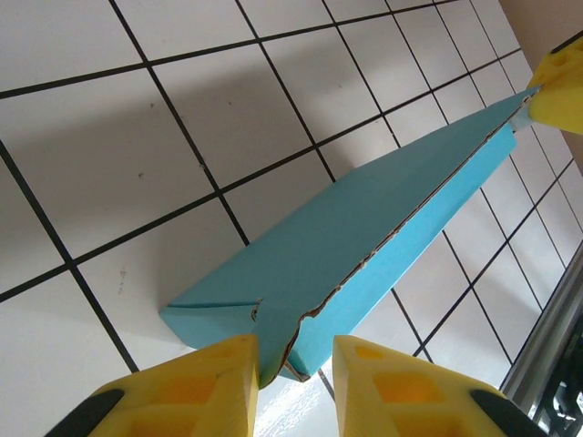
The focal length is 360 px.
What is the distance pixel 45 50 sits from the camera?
8.40 inches

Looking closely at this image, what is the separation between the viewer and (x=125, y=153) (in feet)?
0.737

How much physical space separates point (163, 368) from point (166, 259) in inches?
6.33

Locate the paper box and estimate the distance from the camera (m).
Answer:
(365, 245), 0.117 m

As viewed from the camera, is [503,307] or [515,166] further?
[515,166]

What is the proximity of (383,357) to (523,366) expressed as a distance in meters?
0.412

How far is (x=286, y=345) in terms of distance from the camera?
8.9cm

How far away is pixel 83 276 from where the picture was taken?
0.199 meters

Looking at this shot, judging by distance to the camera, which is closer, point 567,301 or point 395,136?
point 395,136

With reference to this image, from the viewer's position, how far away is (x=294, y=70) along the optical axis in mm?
313

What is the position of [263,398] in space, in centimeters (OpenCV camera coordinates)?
(-1.7, 11.7, 23.5)

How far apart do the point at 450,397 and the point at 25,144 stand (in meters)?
0.233

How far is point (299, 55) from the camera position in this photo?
0.319m

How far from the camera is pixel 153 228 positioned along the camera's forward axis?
8.81 inches

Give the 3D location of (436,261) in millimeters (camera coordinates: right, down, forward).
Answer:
(145, 41, 354)

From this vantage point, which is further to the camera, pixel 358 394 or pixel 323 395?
pixel 323 395

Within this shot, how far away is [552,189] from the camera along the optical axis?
52.3 centimetres
